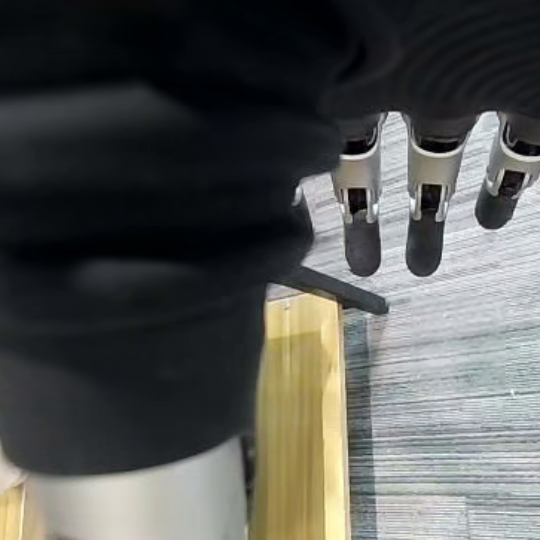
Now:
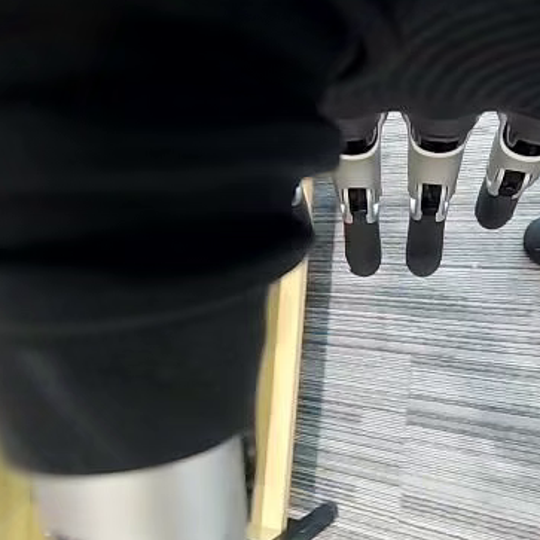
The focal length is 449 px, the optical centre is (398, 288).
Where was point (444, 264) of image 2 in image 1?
[479, 393]
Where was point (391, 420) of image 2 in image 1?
out of view
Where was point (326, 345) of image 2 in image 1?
[375, 495]
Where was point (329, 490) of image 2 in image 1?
out of view
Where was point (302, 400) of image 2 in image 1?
out of view
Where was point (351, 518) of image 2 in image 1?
out of view
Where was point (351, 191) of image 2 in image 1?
on the gripper
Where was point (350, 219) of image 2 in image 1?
on the gripper
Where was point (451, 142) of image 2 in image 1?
on the gripper
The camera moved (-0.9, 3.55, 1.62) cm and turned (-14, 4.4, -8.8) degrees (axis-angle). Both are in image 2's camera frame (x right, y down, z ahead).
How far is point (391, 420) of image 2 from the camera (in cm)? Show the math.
In image 1: out of view, so can't triangulate
Depth by eye ≈ 62.8 cm
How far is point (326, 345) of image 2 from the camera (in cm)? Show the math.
In image 1: (375, 495)
Lens distortion: small
Without the rotation = (375, 495) rotated by (14, -4.4, 8.8) degrees = (322, 367)
Disparity in y = 367 − 345 = 22 px
Pixels from centre = 367 − 288 = 79 px
Depth = (focal length × move down − pixels from centre × move ahead) / disparity = (449 × 3.55 − 79 × 1.62) / 22 = (1593.95 − 127.98) / 22 = 1465.97 / 22 = 66.6 cm
